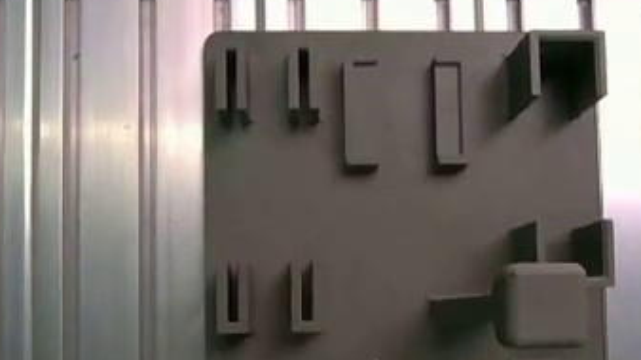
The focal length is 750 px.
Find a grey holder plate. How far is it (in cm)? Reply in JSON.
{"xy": [404, 180], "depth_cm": 39.1}
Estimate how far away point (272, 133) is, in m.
0.390
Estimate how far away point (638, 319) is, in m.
0.398
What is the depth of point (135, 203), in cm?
39.0
